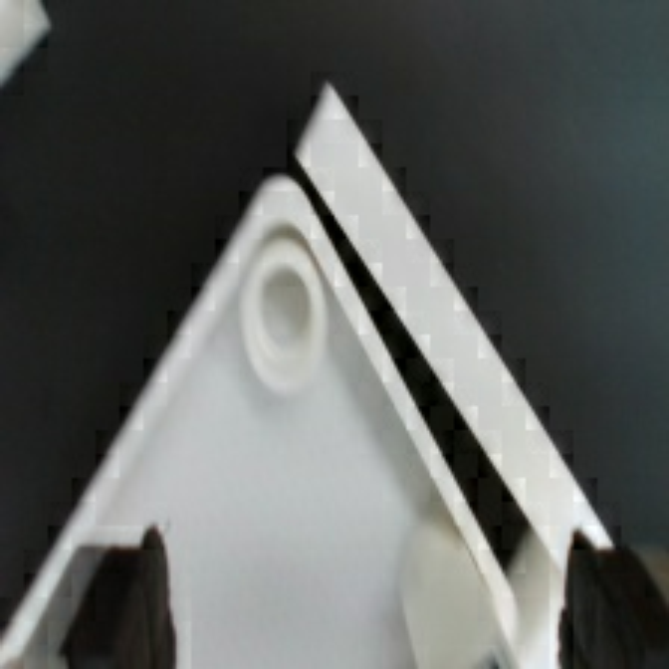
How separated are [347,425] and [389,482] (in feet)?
0.086

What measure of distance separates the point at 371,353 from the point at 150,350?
0.332 ft

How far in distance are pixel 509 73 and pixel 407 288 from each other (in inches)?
3.05

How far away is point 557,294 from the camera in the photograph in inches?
8.99

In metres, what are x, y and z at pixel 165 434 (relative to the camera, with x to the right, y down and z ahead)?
(-0.080, 0.027, 0.218)

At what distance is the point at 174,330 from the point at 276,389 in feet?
0.175

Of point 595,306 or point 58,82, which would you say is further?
point 595,306

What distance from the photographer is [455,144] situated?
0.218 metres

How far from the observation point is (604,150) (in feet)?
0.733

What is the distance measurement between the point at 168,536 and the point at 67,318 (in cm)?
7.2

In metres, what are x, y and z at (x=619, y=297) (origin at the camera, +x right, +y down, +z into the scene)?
(0.137, -0.009, 0.231)

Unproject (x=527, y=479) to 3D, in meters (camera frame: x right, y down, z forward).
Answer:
(0.084, 0.038, 0.211)

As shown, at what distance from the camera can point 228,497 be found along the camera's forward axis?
22.4cm

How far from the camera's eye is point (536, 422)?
208mm

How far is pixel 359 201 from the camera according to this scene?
0.191 metres

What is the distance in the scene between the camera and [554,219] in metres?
0.225

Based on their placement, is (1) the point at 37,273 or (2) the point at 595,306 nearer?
(1) the point at 37,273

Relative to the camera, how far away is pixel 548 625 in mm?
215

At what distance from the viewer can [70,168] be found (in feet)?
0.674

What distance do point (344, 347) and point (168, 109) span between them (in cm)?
9.8
